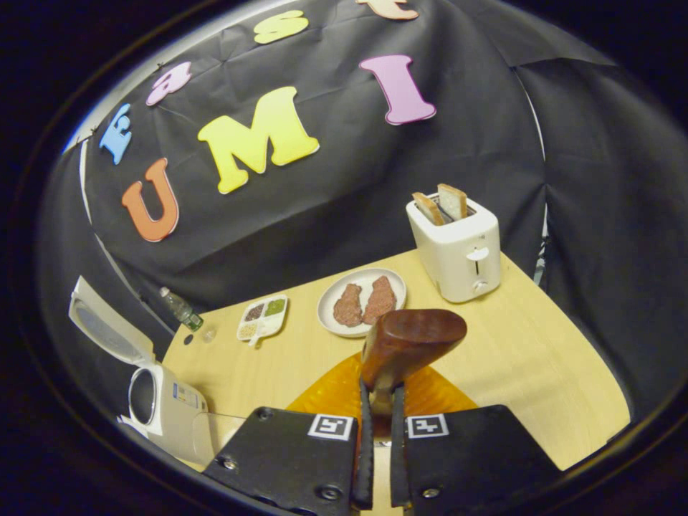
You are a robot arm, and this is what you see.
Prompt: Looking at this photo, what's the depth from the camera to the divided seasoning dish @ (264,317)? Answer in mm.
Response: 579

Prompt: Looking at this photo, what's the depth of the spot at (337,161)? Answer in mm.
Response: 634

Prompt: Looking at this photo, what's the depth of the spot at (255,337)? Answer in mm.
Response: 512

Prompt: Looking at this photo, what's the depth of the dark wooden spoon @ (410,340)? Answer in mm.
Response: 63

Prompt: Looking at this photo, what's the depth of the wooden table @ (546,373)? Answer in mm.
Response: 185

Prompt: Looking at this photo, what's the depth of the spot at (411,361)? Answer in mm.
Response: 68

